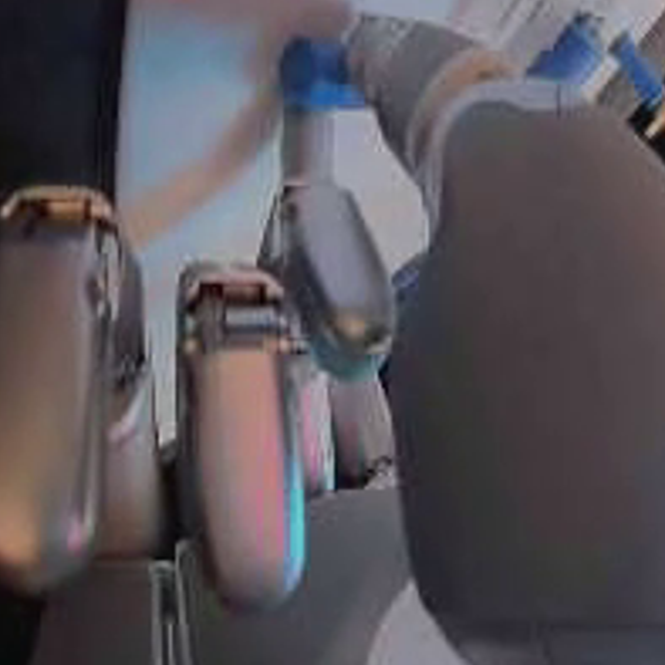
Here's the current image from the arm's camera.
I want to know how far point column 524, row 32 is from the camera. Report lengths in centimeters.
13.4 centimeters
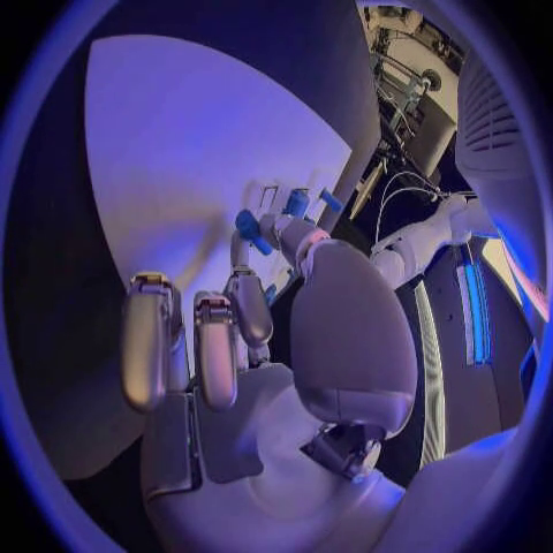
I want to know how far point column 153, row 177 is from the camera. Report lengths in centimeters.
6.0 centimeters
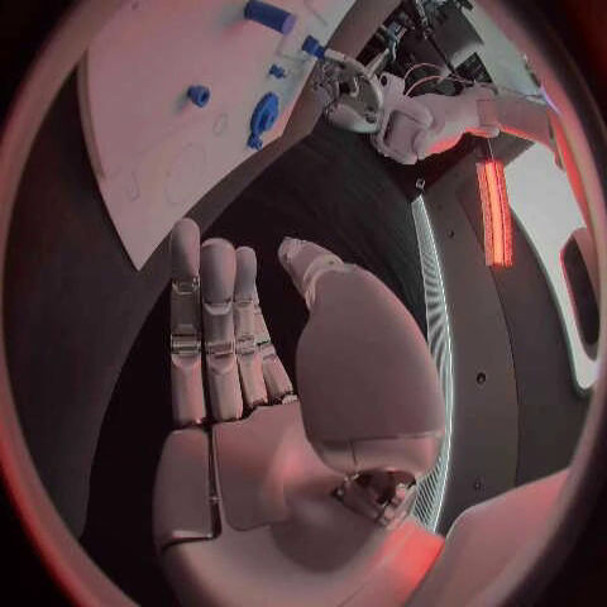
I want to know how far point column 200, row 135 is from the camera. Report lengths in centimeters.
13.3 centimeters
